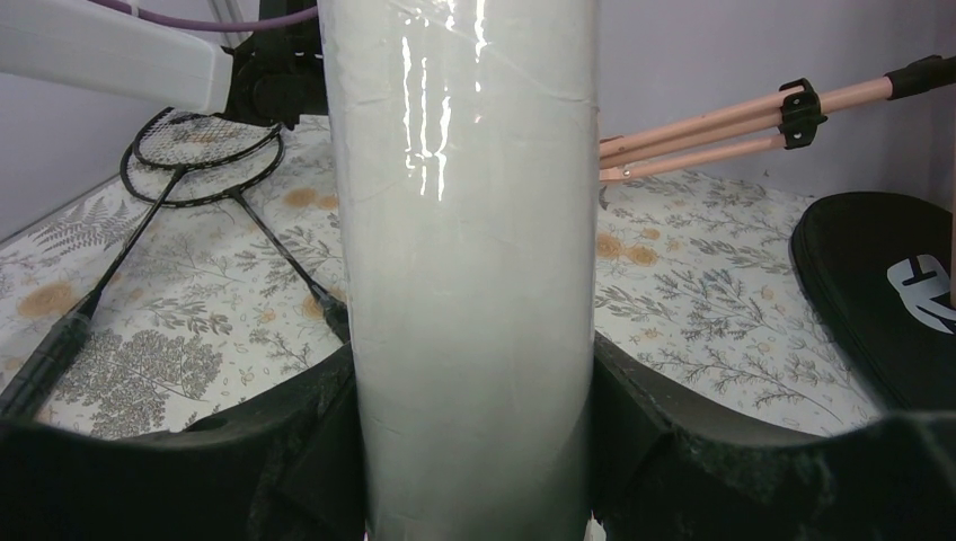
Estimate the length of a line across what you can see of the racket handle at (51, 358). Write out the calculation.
Real size ≈ 2.9 cm
Opposite edges: (37, 347), (66, 369)
Apparent size = √((66 - 37)² + (369 - 347)²) = 36 px
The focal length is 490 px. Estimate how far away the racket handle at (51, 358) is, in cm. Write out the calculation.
Depth = focal length × real size / apparent size = 490 × 2.9 / 36 = 39.5 cm
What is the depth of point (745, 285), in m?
0.472
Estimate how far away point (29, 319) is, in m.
0.460
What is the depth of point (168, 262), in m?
0.513
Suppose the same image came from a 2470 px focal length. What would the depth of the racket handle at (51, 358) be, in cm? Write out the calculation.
Depth = focal length × real size / apparent size = 2470 × 2.9 / 36 = 199.0 cm
